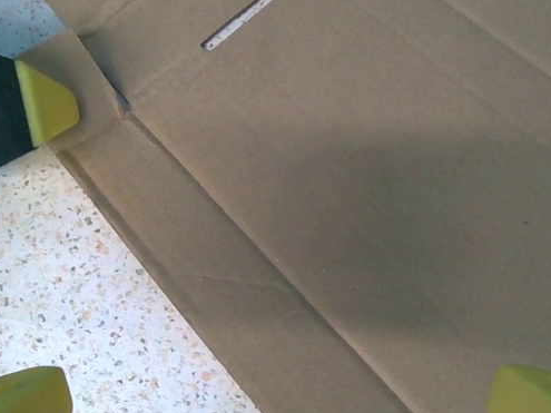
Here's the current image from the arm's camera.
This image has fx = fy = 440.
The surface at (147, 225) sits 21.6 cm from the camera.
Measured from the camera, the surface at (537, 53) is 22.0 cm away.
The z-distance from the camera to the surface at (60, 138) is 23.7 cm.
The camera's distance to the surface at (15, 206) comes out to 22.8 cm.
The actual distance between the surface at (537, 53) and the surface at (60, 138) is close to 25.1 cm.
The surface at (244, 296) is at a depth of 19.9 cm.
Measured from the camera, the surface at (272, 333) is 19.3 cm away.
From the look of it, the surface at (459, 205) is 20.1 cm from the camera.
